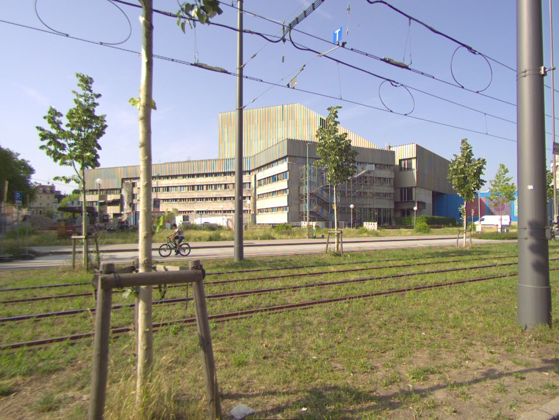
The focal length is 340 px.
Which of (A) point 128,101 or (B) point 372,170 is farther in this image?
(B) point 372,170

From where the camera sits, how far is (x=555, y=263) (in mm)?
12238

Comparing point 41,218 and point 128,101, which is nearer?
point 128,101

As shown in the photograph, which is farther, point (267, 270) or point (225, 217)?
point (225, 217)

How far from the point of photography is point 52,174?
10178 millimetres

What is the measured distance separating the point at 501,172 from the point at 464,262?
108ft

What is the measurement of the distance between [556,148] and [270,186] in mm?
63167

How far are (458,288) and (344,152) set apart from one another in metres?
9.55

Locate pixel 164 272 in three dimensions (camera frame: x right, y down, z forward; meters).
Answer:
(-3.27, 1.70, 9.76)

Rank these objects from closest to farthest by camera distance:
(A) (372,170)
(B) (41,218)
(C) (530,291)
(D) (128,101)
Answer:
(D) (128,101)
(C) (530,291)
(B) (41,218)
(A) (372,170)

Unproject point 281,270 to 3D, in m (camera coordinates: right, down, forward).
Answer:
(0.05, 1.75, 10.31)

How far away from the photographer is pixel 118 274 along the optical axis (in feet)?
30.3

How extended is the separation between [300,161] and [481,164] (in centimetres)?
4361

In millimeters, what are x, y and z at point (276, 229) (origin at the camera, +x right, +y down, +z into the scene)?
(-280, 1852, 33473)

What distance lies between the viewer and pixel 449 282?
818 centimetres

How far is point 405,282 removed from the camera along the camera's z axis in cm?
829

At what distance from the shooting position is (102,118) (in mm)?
11418

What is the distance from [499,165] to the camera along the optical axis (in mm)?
38946

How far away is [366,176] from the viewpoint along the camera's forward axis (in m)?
64.2

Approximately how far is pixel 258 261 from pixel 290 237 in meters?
16.3

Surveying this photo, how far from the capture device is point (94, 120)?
37.2ft

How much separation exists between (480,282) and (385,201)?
213 ft

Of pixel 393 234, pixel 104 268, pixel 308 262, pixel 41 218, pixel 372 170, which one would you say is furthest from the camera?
pixel 372 170
